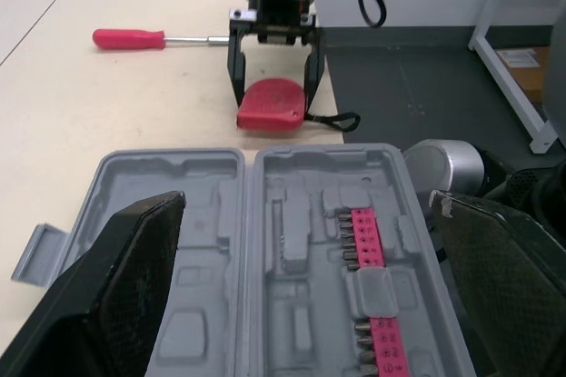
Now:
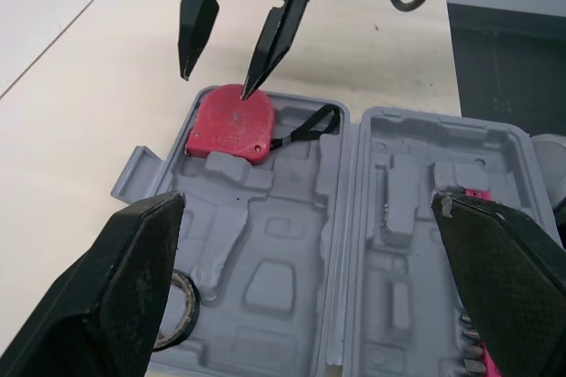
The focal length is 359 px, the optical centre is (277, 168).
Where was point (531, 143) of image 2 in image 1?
[402, 157]
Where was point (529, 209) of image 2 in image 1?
[405, 216]
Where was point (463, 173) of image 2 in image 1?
[348, 194]
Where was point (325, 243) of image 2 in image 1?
[229, 284]
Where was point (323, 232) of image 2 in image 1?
[226, 273]
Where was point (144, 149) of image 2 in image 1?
[45, 226]
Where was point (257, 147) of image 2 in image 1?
hidden
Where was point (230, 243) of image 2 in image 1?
hidden
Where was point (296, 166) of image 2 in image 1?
[201, 214]
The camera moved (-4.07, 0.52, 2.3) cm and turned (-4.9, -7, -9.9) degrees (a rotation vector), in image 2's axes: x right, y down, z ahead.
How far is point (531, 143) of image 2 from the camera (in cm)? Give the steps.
In image 1: (402, 157)
Lens distortion: small
Without the rotation = (402, 157) rotated by (4.9, 7, 9.9) degrees = (457, 152)
Parallax in x = 457 − 531 = -74 px
Pixels from centre = 457 − 277 = 180 px
Depth = (focal length × move right − pixels from centre × move ahead) ÷ parallax = (359 × (-4.07) − 180 × 2.3) ÷ (-74) = (-1461.13 − 414) ÷ (-74) = -1875.13 ÷ (-74) = 25.3 cm
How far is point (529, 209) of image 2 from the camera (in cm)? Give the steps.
In image 1: (405, 216)
Lens distortion: small
Without the rotation = (405, 216) rotated by (4.9, 7, 9.9) degrees = (447, 213)
Parallax in x = 447 − 529 = -82 px
Pixels from centre = 447 − 277 = 170 px
Depth = (focal length × move right − pixels from centre × move ahead) ÷ parallax = (359 × (-4.07) − 170 × 2.3) ÷ (-82) = (-1461.13 − 391) ÷ (-82) = -1852.13 ÷ (-82) = 22.6 cm
